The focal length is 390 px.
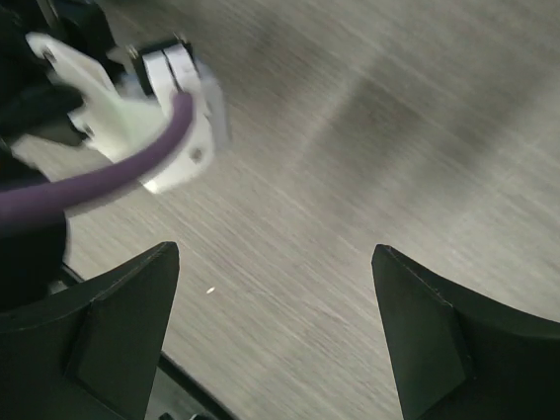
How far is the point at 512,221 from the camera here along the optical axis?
7.69 inches

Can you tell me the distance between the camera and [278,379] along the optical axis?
0.302 meters

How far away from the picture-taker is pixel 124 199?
0.297 meters

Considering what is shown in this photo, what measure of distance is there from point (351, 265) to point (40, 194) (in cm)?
18.1

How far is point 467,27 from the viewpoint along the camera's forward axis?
6.84 inches

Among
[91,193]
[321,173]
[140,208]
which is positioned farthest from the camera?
[140,208]

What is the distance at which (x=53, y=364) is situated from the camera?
7.0cm

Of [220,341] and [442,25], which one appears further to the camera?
[220,341]

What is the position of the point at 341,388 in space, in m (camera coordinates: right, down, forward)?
(0.044, 0.129, 0.280)

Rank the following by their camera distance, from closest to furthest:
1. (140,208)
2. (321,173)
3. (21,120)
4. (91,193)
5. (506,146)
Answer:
(91,193) → (21,120) → (506,146) → (321,173) → (140,208)

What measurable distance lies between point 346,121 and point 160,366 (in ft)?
0.924

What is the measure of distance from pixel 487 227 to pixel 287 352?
0.165 m

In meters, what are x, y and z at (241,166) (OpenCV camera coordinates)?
(-0.024, -0.028, 0.246)

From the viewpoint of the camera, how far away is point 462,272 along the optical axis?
0.215m

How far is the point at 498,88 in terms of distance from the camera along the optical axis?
17.7 centimetres

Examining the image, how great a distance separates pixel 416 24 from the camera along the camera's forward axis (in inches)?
7.13

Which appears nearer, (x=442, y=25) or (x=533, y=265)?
(x=442, y=25)

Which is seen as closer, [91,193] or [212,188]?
[91,193]

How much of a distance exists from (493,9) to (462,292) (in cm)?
14.0

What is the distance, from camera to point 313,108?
8.46 inches

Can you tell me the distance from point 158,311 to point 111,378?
34 millimetres

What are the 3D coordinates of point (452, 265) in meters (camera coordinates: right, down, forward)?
(0.097, 0.031, 0.215)

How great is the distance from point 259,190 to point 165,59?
0.119 metres
